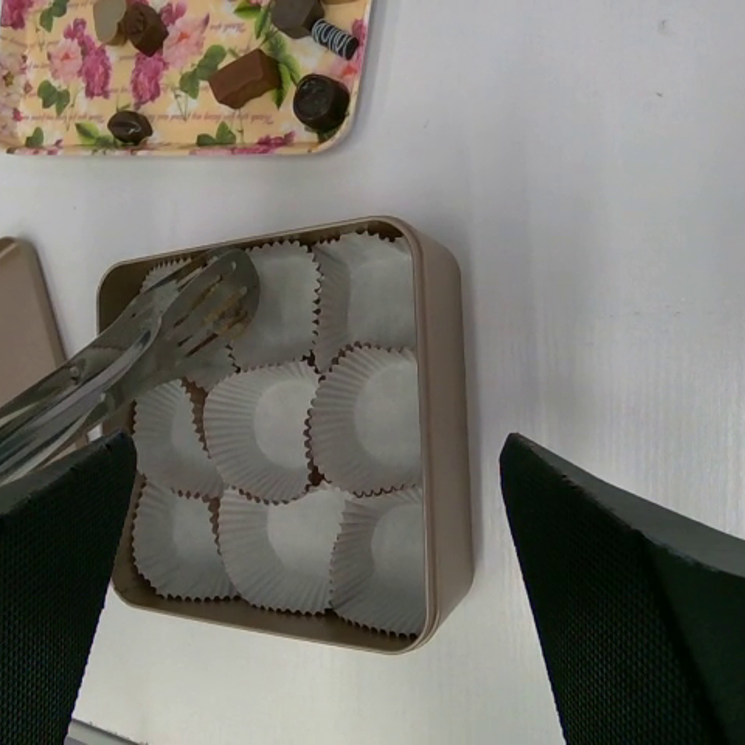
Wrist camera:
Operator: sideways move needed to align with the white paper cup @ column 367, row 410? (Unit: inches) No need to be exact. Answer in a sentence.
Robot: Laterally, the white paper cup @ column 367, row 410 lies away from the gripper tips by 1 in right.
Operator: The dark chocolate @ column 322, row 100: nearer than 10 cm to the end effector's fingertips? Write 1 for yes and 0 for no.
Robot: 0
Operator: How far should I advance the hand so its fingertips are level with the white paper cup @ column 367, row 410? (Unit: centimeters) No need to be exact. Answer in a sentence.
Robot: The white paper cup @ column 367, row 410 lies ahead of the gripper tips, along the gripper axis, by 10 cm.
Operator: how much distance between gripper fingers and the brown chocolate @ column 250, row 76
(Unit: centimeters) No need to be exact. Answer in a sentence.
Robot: The brown chocolate @ column 250, row 76 lies roughly 25 cm from the fingertips.
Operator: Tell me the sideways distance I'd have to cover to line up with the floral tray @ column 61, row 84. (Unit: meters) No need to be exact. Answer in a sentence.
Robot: The TCP must translate sideways to align with the floral tray @ column 61, row 84, by 0.18 m left.
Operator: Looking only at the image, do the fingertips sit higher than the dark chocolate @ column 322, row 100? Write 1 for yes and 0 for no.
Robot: 0.
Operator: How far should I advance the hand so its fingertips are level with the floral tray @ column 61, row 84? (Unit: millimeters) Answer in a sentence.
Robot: To be level with the floral tray @ column 61, row 84, the gripper must still advance 335 mm.
